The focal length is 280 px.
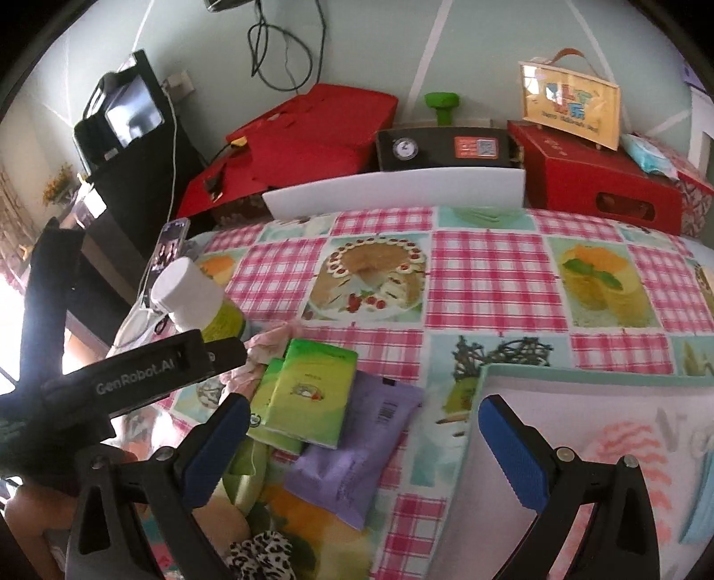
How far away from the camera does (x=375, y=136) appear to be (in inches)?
12.00

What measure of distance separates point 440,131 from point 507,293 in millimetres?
230

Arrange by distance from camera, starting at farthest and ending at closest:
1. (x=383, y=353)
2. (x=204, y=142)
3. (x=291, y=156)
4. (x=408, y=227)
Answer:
1. (x=204, y=142)
2. (x=291, y=156)
3. (x=408, y=227)
4. (x=383, y=353)

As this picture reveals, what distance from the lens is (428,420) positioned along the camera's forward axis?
0.557ft

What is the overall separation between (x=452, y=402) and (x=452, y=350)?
0.041 metres

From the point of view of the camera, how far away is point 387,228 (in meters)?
0.301

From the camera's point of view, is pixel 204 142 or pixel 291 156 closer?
pixel 291 156

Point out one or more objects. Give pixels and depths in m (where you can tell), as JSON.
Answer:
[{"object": "pale box", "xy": [535, 424]}, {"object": "purple pack", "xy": [357, 451], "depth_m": 0.153}]

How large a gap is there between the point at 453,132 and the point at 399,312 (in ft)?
0.827

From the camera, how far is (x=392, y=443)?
15.7 centimetres

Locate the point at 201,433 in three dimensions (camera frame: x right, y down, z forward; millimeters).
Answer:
(-54, 40, 74)

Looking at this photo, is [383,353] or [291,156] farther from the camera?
[291,156]

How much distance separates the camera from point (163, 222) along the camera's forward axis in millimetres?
517

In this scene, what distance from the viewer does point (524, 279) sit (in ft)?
0.705

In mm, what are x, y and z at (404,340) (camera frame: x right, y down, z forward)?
(34, 20, 213)

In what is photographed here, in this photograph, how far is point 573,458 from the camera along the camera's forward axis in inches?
2.20

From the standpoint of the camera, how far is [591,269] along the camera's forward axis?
197 millimetres

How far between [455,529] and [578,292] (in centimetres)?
21.4
